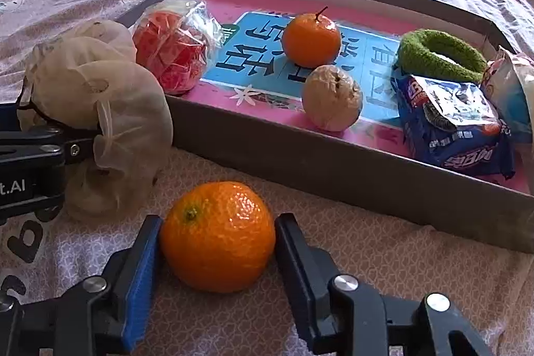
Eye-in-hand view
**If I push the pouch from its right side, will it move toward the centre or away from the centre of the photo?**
Away from the centre

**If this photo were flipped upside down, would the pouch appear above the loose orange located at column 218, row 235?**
No

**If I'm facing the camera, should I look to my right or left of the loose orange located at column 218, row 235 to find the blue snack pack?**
Left

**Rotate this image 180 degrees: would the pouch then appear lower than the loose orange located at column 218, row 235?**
Yes

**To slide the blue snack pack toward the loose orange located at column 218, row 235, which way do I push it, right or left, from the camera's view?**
Left

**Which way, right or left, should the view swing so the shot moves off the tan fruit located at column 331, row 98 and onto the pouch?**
Left

